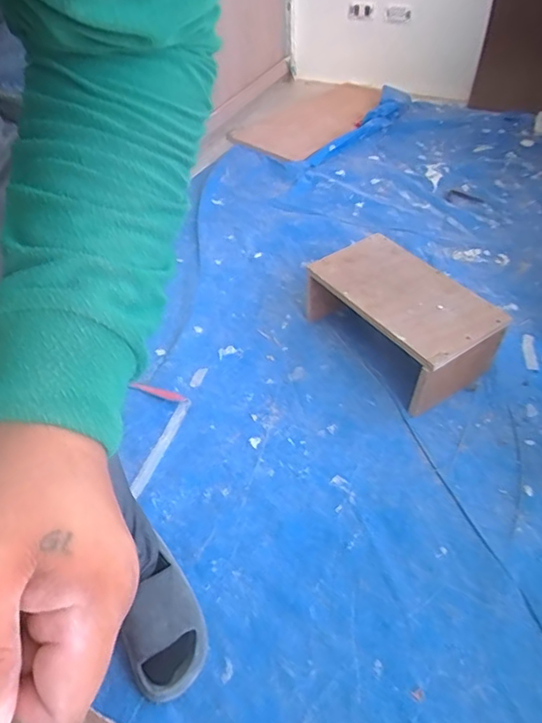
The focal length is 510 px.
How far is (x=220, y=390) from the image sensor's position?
1.152 m

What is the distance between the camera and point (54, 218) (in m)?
0.239

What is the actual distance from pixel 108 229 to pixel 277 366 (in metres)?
0.958

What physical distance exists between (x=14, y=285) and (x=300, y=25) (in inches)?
104.23

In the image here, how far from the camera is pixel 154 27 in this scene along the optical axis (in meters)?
0.243

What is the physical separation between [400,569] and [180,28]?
838 millimetres

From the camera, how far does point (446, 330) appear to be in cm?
101.5

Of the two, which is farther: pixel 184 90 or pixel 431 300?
pixel 431 300

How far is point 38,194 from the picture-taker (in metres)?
0.245

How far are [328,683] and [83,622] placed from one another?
0.708 m

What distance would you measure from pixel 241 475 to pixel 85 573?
0.823 metres

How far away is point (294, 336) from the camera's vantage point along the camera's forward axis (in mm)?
1256

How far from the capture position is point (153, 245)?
263mm

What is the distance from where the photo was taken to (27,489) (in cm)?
18.3

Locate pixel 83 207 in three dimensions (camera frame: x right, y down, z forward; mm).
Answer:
(-87, -72, 239)

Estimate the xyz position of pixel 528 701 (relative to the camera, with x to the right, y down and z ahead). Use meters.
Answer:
(0.368, 0.486, 0.734)

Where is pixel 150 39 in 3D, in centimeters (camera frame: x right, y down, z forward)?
(-5.7, -15.3, 24.4)

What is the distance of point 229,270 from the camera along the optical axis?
58.41 inches

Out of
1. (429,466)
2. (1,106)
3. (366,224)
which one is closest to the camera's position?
(1,106)

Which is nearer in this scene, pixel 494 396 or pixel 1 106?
pixel 1 106

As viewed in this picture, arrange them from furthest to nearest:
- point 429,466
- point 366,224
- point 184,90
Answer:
point 366,224
point 429,466
point 184,90

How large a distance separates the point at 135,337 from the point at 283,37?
2658 millimetres

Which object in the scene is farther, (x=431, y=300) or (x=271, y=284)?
(x=271, y=284)
